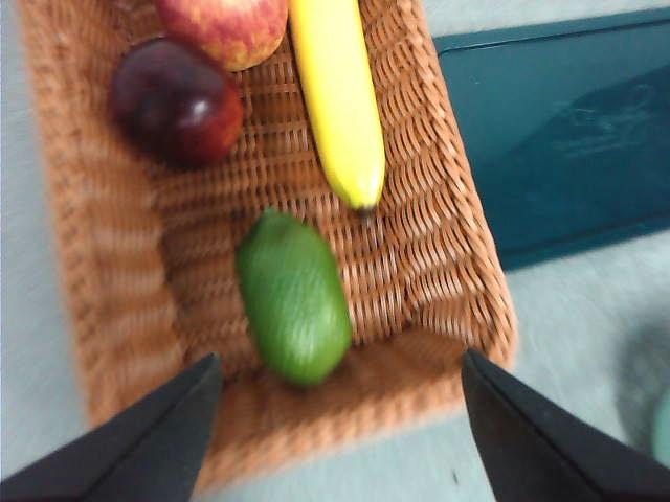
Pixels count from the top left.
the banana at (337, 94) offset from gripper (L/R) (m; use signs: + is right): -0.004
lateral gap from the fingertips to the dark red-purple fruit at (172, 100) (m; use signs: + is right): -0.079
the apple at (226, 22) side relative to gripper (left/right): left
the banana at (337, 94) approach-axis distance ahead of gripper (m): 0.167
finger-to-avocado at (293, 297) gap (m): 0.098
